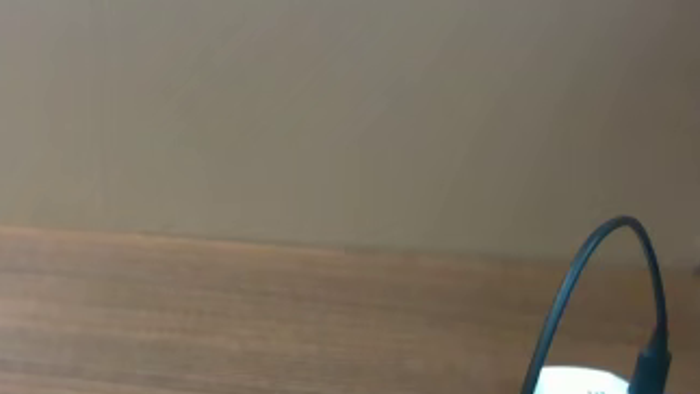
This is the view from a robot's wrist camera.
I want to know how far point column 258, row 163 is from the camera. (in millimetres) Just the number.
626
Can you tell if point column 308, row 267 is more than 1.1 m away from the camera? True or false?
False.
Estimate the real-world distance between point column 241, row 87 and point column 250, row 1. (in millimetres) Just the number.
71
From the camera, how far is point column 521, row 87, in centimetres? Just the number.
60.6
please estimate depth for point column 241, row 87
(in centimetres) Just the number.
60.4
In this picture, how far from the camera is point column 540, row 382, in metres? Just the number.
0.394
